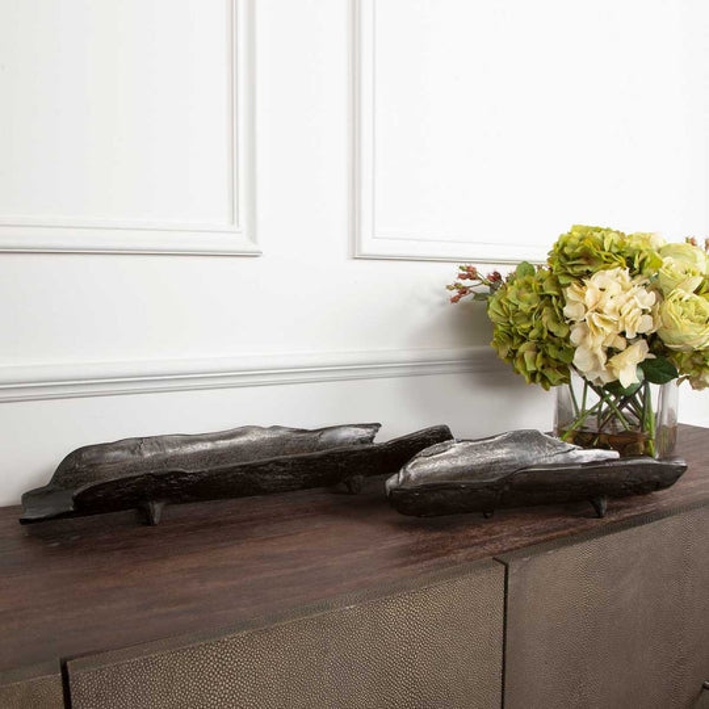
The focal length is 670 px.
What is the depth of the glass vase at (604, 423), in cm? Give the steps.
Edge pixels: (553, 414), (678, 420)
True size: about 16.9 cm
Size in the image = sqrt((678 - 553)^2 + (420 - 414)^2) = 125 px
Distance = focal length * true size / size in the image = 670 * 16.9 / 125 = 90.6 cm
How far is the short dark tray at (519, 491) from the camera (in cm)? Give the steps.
Edge pixels: (388, 502), (682, 475)
True size: about 30.9 cm
Size in the image = sqrt((682 - 388)^2 + (502 - 475)^2) = 295 px
Distance = focal length * true size / size in the image = 670 * 30.9 / 295 = 70.2 cm
